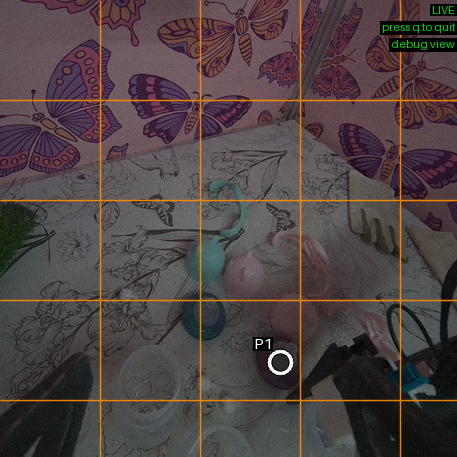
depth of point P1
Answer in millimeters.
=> That's 349 mm.
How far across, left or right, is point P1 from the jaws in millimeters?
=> Roughly 85 mm to the right.
